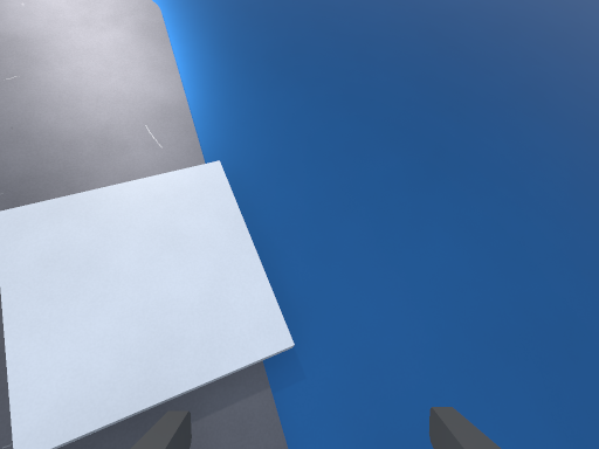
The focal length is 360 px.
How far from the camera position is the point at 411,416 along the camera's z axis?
12.4 centimetres

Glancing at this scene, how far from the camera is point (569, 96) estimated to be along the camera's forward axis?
23.0 cm

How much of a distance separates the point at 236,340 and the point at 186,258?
0.115 feet

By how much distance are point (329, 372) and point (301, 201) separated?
71mm

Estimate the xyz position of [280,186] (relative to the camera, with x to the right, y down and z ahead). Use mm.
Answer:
(-9, -17, 162)

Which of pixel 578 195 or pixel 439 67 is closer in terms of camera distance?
pixel 578 195

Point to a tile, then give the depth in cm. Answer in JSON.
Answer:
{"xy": [129, 302], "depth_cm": 12.2}

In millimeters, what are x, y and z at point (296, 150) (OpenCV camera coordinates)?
(-1, -36, 174)

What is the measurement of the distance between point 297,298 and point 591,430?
11.7 centimetres

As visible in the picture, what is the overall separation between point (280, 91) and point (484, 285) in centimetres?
13.7

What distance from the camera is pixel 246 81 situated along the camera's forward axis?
0.628 feet

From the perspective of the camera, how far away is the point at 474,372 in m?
0.14

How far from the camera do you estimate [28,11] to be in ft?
0.62

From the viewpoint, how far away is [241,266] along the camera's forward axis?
13.4cm

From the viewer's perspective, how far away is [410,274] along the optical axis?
0.495 feet

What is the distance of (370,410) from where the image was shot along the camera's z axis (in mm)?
123

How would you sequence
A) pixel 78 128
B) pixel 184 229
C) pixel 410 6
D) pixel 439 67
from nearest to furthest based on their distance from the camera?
pixel 184 229, pixel 78 128, pixel 439 67, pixel 410 6

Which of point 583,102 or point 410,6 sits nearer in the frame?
point 583,102
